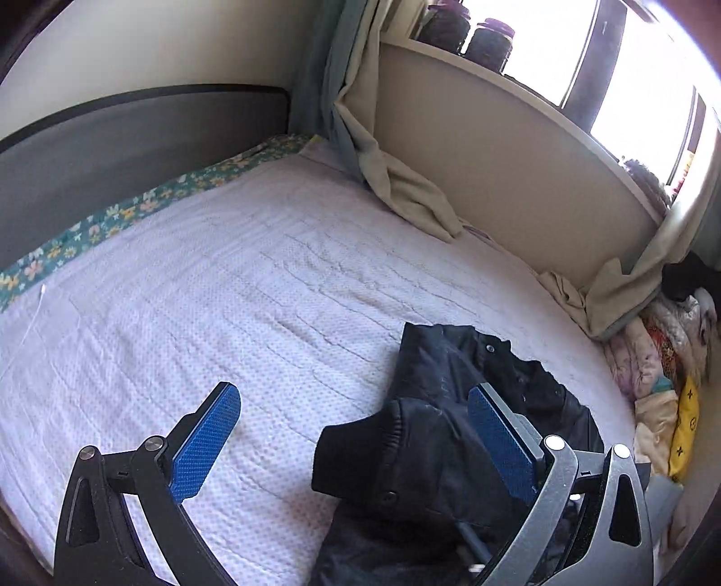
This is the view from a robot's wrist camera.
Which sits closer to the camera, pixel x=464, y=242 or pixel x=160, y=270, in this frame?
Pixel x=160, y=270 is closer to the camera.
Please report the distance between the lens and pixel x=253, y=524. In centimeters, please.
About 18.3 centimetres.
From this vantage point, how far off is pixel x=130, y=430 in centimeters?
Somewhere near 19.4 centimetres.
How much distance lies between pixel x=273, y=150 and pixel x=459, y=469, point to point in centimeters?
The distance is about 94.5 centimetres.
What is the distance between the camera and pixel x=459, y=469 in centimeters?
It's about 18.3 centimetres away.
